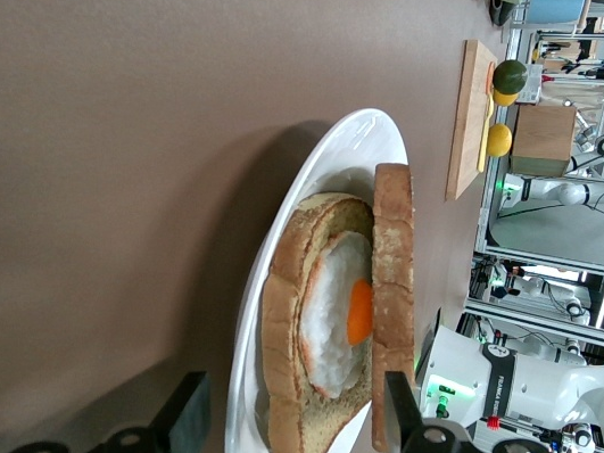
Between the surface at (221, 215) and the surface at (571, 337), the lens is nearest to the surface at (221, 215).
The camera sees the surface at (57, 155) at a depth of 11 cm.
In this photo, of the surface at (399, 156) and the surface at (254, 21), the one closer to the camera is the surface at (254, 21).
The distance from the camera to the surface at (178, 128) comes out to 15 cm.
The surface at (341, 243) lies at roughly 23 cm from the camera.
